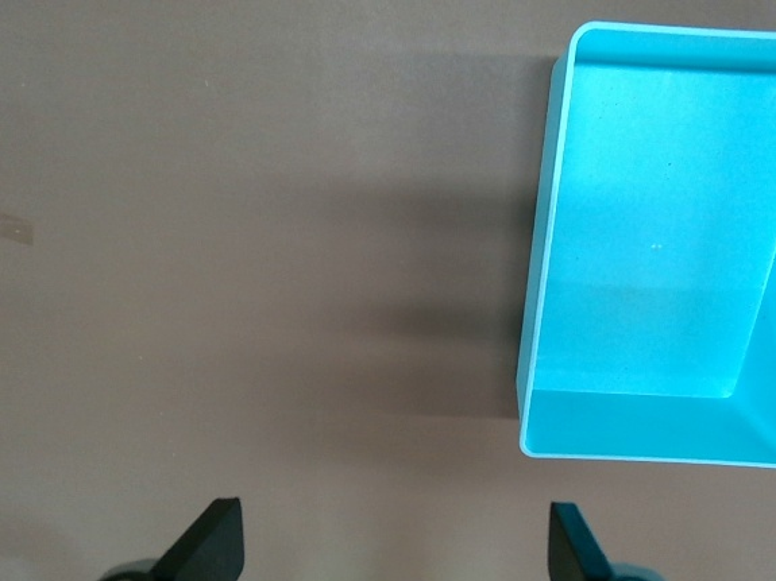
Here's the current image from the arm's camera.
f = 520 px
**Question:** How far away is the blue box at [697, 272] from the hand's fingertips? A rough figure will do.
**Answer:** 16 in

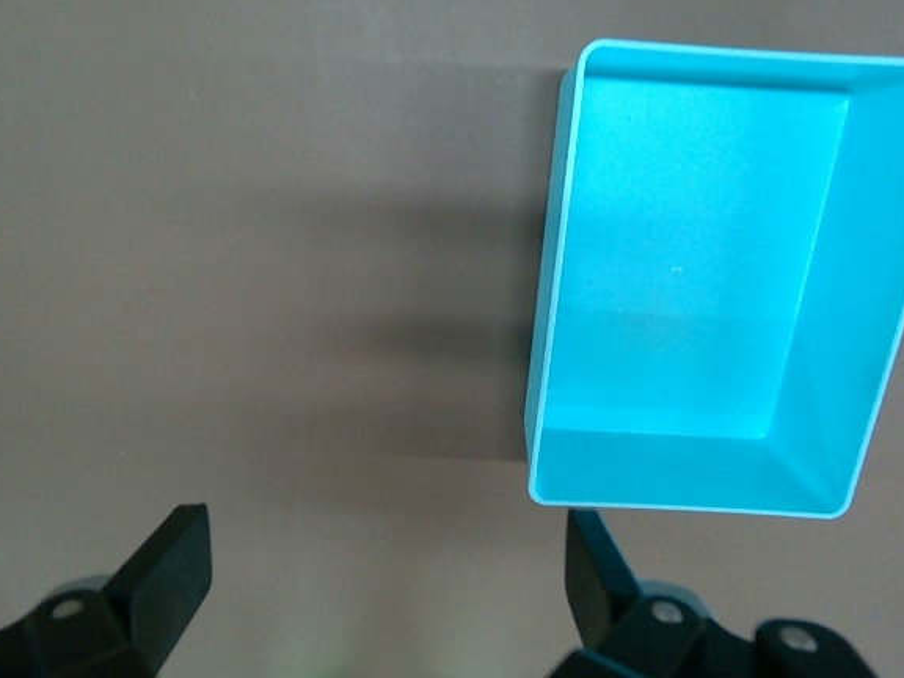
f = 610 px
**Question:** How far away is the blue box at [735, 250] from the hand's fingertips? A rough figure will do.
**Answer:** 17 in

